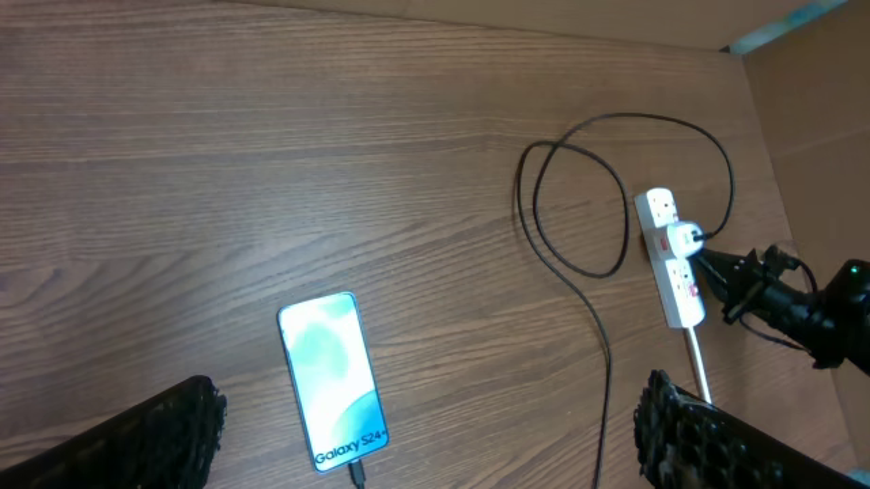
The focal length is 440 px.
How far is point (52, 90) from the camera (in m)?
0.38
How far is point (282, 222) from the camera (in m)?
0.44
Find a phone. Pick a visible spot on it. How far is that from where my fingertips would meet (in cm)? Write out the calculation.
Where the fingertips would meet: at (432, 401), depth ≈ 9.5 cm
Phone: at (318, 323), depth ≈ 43.1 cm
Ahead = object depth − fingertip depth = 43.1 − 9.5 = 33.6 cm
Right of the fingertips ≈ -11.4 cm
Down from the fingertips ≈ 4.3 cm
Distance = √(ahead² + right² + down²) = √(33.6² + (-11.4)² + 4.3²) = 35.7 cm
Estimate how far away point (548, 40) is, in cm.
65.2
